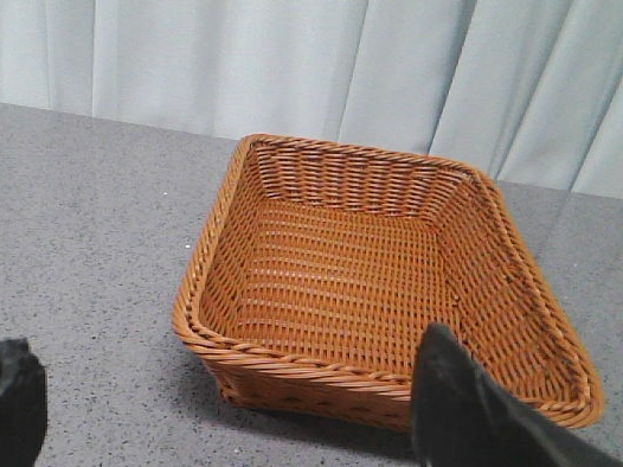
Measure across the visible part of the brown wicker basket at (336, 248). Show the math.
True size ≈ 24.2 cm
Opposite edges: (191, 260), (564, 314)
Apparent size = sqrt((564 - 191)^2 + (314 - 260)^2) = 377 px
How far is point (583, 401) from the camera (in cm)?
31.0
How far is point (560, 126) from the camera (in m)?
0.705
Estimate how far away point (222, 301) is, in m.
0.391
